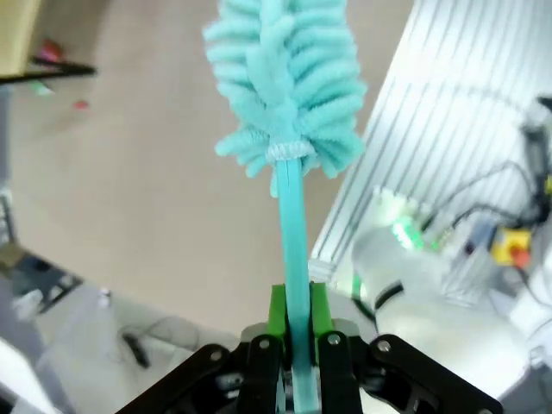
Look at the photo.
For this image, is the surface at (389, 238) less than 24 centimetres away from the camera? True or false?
false
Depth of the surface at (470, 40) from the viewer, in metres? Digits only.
0.440
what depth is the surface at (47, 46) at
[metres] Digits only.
0.356
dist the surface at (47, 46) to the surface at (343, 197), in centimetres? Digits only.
59.8
